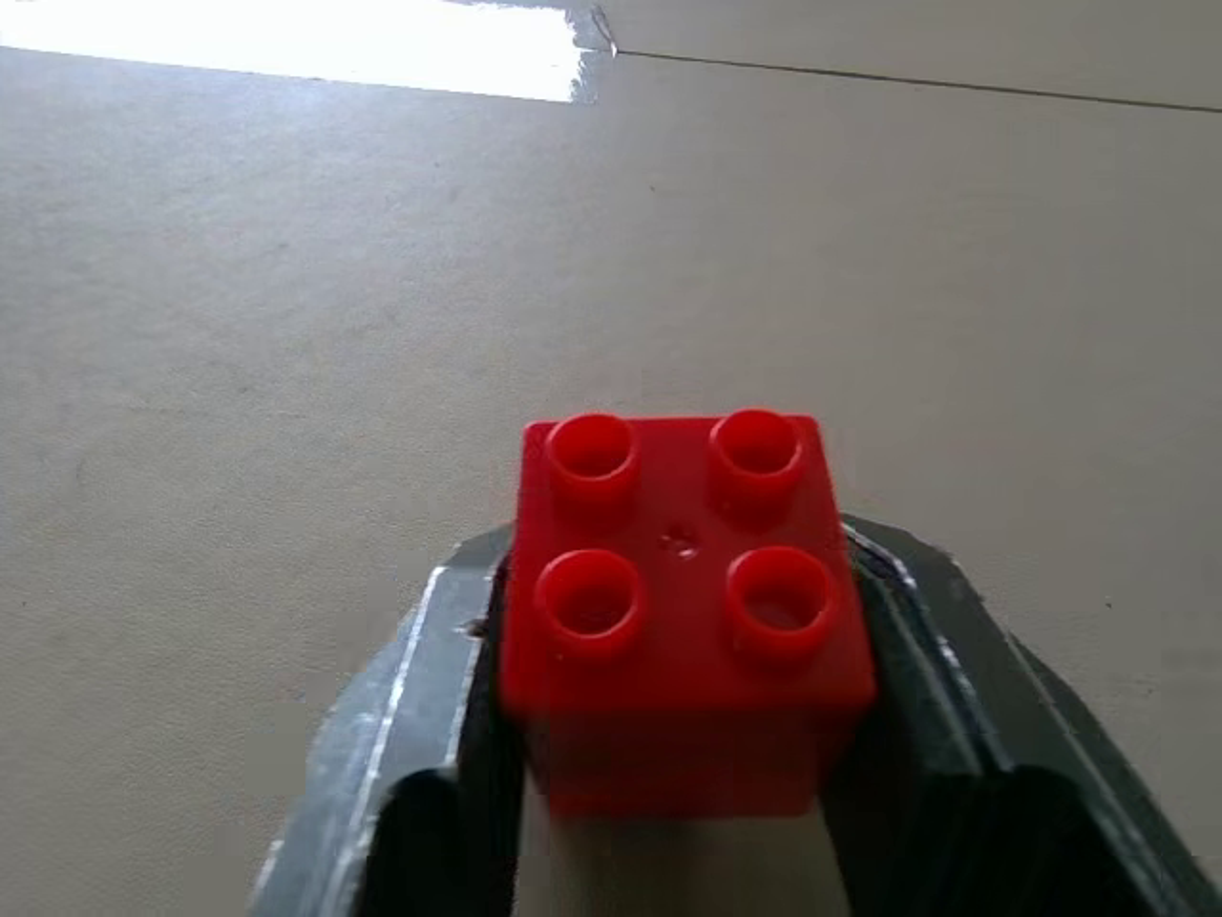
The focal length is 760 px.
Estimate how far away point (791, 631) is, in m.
0.066
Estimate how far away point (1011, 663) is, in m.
0.061
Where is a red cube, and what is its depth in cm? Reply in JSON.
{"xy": [678, 593], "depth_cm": 6.7}
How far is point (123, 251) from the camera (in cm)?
15.9
